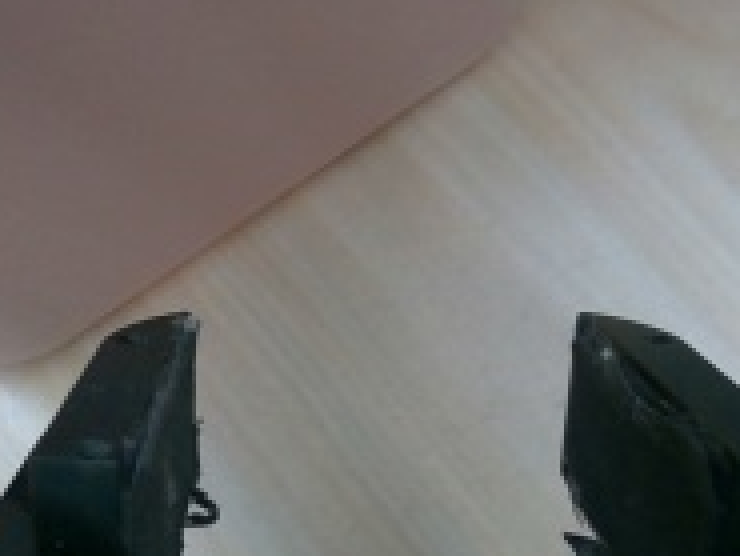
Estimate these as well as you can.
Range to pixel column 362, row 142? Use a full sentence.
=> The z-distance from the camera to pixel column 362, row 142 is 19.1 cm.
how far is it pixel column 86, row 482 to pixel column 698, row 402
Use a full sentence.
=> The real-world distance between pixel column 86, row 482 and pixel column 698, row 402 is approximately 5.4 cm.
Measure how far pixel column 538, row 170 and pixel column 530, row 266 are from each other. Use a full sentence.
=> The vector from pixel column 538, row 170 to pixel column 530, row 266 has a length of 2.2 cm.
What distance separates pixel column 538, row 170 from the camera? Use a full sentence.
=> Looking through the camera, pixel column 538, row 170 is about 18.9 cm away.
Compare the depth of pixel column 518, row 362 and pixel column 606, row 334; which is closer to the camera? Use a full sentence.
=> Of pixel column 518, row 362 and pixel column 606, row 334, the camera is closer to pixel column 606, row 334.
